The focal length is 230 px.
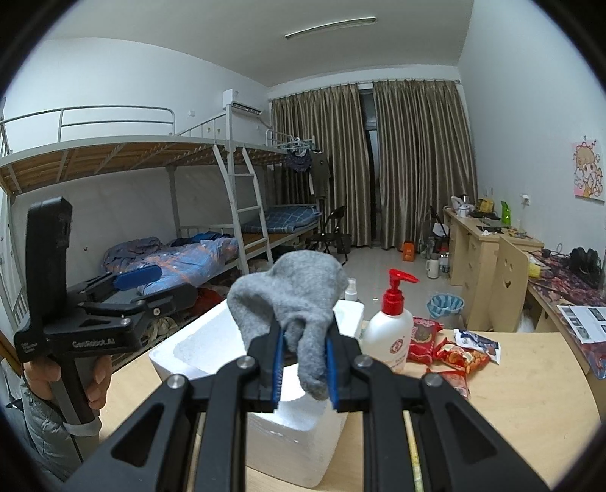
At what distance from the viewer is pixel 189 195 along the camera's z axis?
2.464 m

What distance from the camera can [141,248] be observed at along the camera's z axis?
1708mm

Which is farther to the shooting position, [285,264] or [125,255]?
[125,255]

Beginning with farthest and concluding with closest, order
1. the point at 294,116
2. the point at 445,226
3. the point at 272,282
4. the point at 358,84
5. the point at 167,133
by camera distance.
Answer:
the point at 294,116 > the point at 358,84 > the point at 445,226 > the point at 167,133 > the point at 272,282

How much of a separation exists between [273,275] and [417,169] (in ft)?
11.587

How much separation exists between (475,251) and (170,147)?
7.754 ft

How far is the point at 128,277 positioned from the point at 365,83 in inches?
158.23

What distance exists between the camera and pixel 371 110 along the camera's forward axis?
304.6 centimetres

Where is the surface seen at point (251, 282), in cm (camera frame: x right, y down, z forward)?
(-3.0, 1.4, 13.3)

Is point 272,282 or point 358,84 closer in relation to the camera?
point 272,282

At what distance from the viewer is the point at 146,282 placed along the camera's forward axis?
0.683 ft

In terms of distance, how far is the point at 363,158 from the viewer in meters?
3.251

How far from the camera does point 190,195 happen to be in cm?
247.4

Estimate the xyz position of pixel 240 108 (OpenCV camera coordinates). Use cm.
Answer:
(-95.4, -226.0, 290.5)

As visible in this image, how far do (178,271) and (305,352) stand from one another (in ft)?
4.690

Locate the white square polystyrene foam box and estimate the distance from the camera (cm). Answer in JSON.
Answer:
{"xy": [288, 435], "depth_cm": 12.2}

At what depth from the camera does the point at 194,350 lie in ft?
0.693

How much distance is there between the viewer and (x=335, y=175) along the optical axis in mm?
3510

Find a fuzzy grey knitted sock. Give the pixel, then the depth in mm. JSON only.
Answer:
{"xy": [299, 302], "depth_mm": 109}
